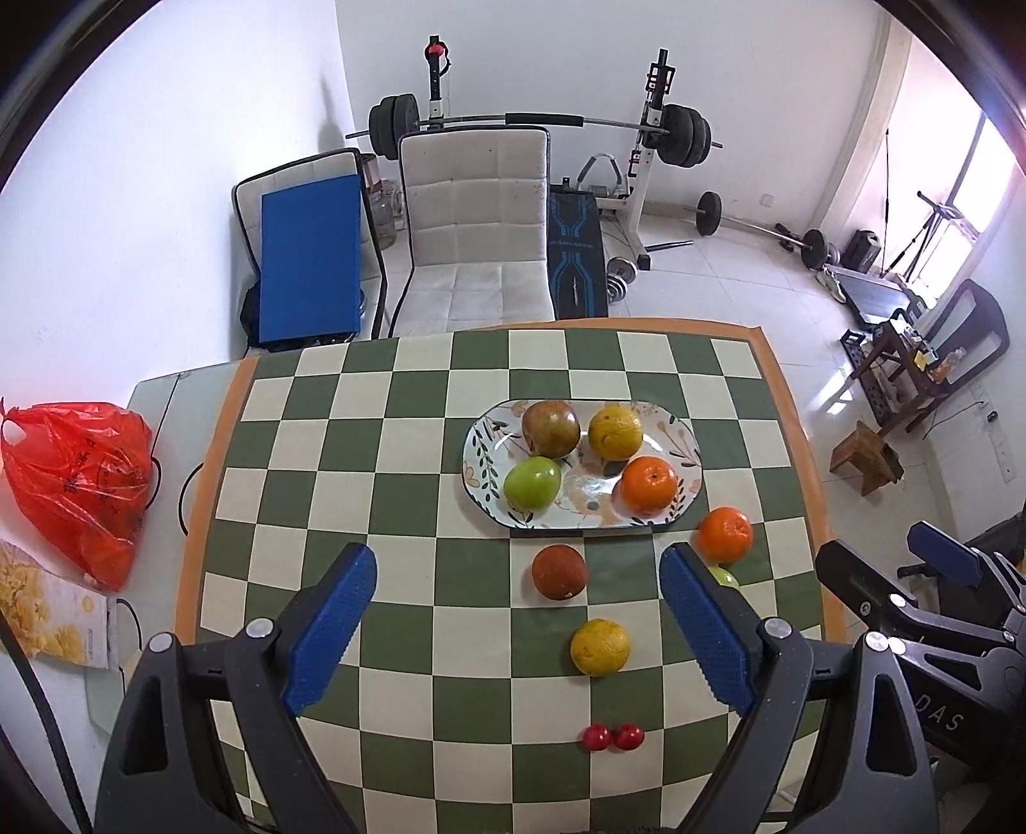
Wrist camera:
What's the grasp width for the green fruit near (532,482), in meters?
0.062

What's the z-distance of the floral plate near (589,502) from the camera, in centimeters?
42.6

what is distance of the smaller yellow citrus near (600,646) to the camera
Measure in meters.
0.318

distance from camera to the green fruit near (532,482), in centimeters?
38.8

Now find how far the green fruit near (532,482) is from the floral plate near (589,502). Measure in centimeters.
8.1

